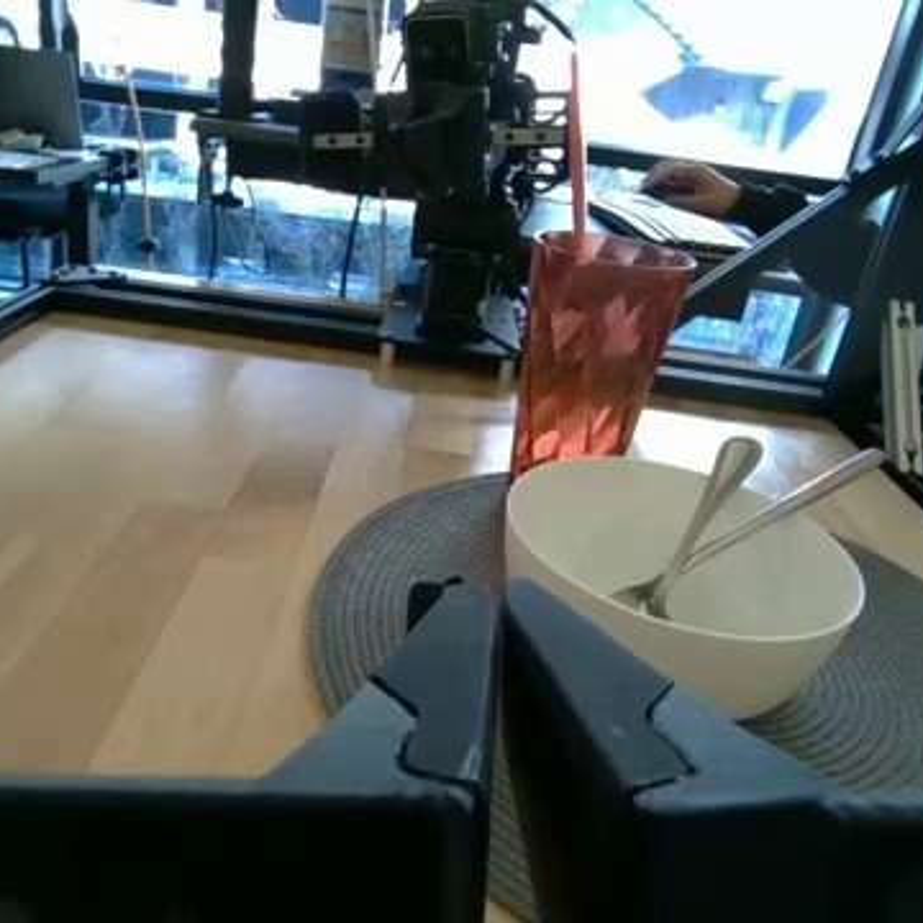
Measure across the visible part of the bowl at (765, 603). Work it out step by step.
True size: about 15.7 cm
Opposite edges: (537, 467), (827, 656)
Apparent size = sqrt((827 - 537)^2 + (656 - 467)^2) = 346 px
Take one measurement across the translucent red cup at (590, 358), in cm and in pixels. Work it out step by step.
True size: about 7.7 cm
Opposite edges: (525, 351), (657, 366)
Apparent size = sqrt((657 - 525)^2 + (366 - 351)^2) = 133 px
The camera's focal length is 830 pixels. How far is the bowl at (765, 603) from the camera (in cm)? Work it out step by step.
Distance from the camera = focal length * true size / apparent size = 830 * 15.7 / 346 = 37.7 cm
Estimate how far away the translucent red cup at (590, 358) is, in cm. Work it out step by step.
Distance from the camera = focal length * true size / apparent size = 830 * 7.7 / 133 = 48.1 cm
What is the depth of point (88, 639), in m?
0.355
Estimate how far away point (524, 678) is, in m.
0.083
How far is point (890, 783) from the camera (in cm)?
32.9
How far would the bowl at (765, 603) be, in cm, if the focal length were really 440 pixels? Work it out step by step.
Distance from the camera = focal length * true size / apparent size = 440 * 15.7 / 346 = 20.0 cm
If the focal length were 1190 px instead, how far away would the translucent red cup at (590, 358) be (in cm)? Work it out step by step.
Distance from the camera = focal length * true size / apparent size = 1190 * 7.7 / 133 = 68.9 cm
